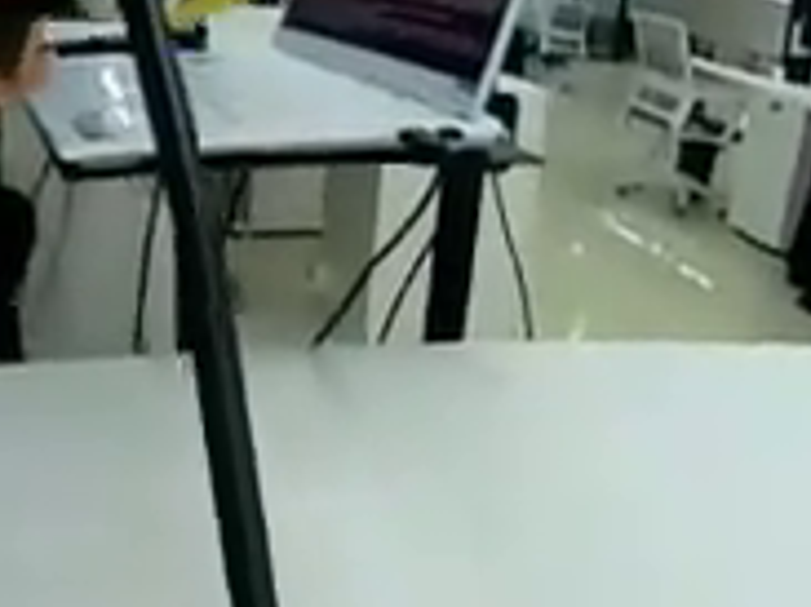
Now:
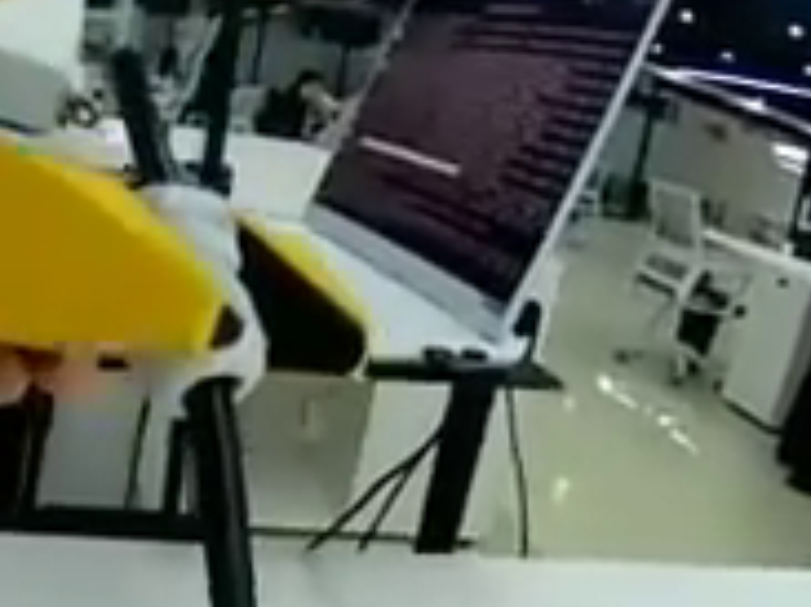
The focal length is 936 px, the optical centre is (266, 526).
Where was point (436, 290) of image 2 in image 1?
[409, 84]
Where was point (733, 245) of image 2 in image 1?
[723, 74]
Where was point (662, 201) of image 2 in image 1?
[647, 33]
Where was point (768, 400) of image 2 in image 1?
[774, 224]
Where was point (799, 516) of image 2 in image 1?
out of view
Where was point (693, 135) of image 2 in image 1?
out of view
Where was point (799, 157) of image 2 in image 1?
out of view
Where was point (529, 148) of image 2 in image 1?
out of view
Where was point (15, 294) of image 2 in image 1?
out of view
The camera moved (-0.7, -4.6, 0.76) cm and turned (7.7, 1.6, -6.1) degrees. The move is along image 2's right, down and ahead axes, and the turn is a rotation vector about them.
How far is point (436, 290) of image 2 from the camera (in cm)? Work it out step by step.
Match in image 1: (409, 84)
Lens distortion: too large to triangulate
Depth by eye ≈ 59.0 cm
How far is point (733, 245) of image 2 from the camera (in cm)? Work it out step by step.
Match in image 1: (723, 74)
Lens distortion: too large to triangulate
Depth by eye ≈ 386.0 cm
